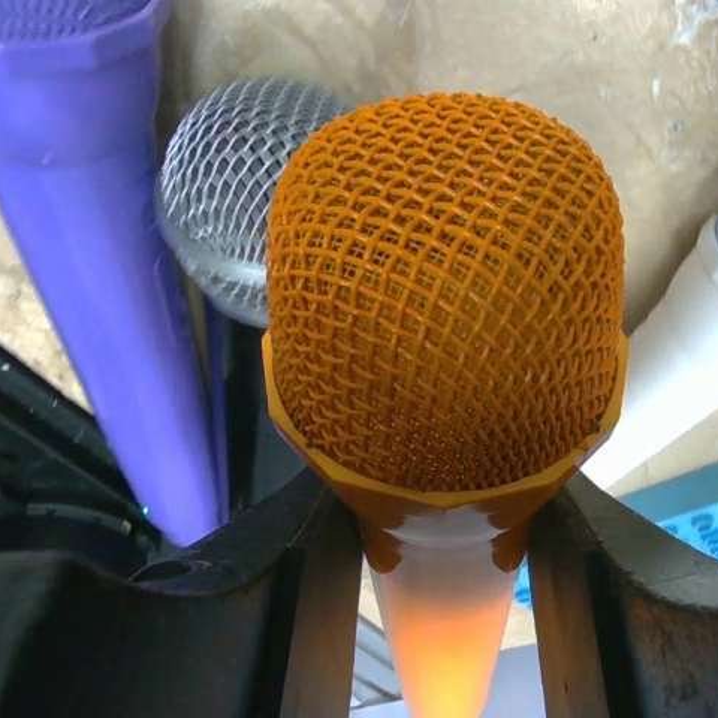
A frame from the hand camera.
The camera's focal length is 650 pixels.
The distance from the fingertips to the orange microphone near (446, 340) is 75 mm.
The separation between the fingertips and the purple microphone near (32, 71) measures 109 mm.
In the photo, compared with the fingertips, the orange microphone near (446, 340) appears higher.
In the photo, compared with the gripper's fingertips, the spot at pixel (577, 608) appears lower.
